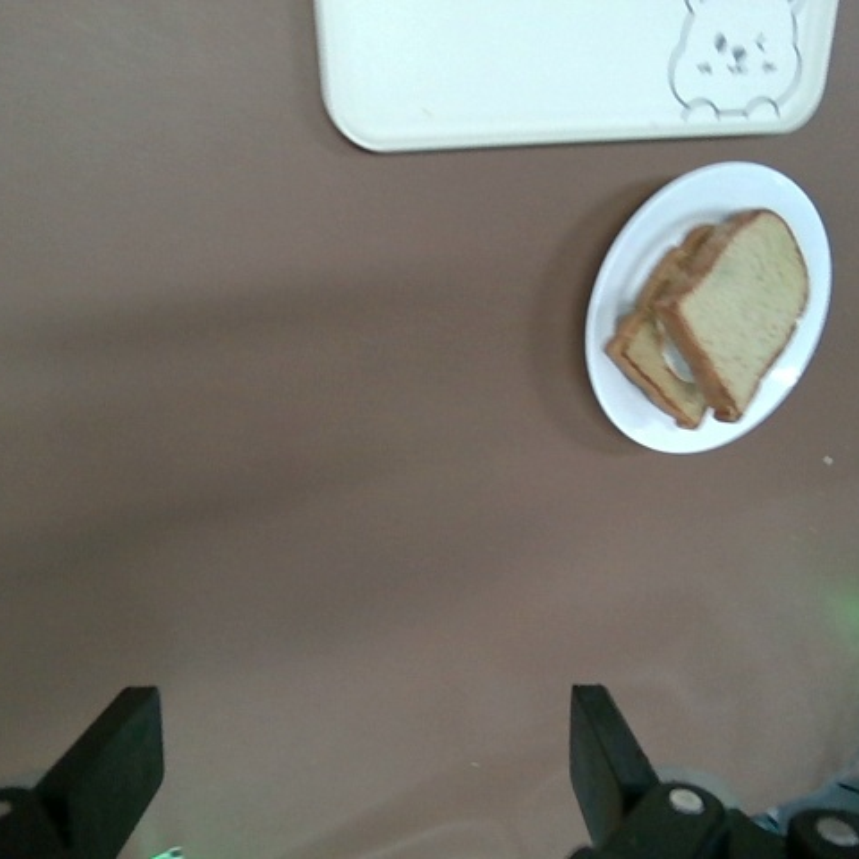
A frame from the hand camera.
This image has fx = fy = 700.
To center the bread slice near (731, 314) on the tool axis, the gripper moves 9 inches right and 5 inches up.
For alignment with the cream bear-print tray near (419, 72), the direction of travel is right.
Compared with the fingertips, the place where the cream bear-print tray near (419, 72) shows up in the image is higher.
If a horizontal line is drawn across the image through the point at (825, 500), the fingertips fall below it.
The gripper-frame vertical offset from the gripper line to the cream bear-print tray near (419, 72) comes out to 10 inches up.
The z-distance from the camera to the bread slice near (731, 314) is 19 inches.
